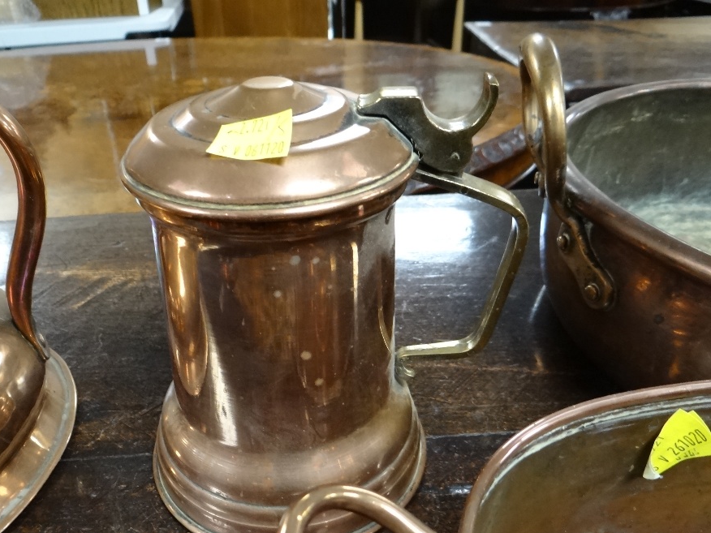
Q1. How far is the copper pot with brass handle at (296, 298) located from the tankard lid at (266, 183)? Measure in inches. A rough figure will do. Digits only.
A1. 2

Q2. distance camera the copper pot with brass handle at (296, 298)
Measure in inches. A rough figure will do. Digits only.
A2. 13

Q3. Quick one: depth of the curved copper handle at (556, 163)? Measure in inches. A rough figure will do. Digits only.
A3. 15

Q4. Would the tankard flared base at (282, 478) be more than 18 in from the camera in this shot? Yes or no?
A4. no

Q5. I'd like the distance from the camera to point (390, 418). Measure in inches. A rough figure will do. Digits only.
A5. 15

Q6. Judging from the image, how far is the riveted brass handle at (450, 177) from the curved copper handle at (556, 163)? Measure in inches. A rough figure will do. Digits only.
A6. 2

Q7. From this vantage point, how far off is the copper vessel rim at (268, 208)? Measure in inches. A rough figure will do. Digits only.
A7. 12

